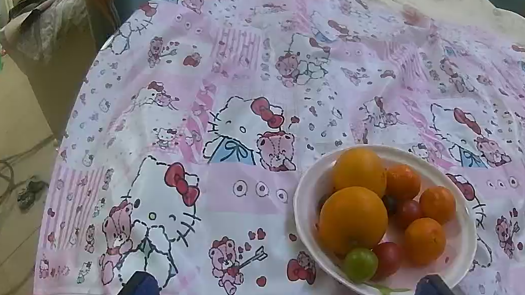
1. Compared with the green tomato at (360, 263), is the white plate at (456, 259) on the right or the left in the picture?
a) left
b) right
b) right
2. Could you work out how the small red tomato at (389, 252) must move to reach the white plate at (456, 259), in terms of the camera's left/right, up/down and forward/back?
a) 78 mm right / 13 mm down / 5 mm forward
b) 78 mm left / 13 mm down / 5 mm forward
a) 78 mm right / 13 mm down / 5 mm forward
3. Is the width of the green tomato at (360, 263) greater than 60 mm?
a) Yes
b) No
b) No
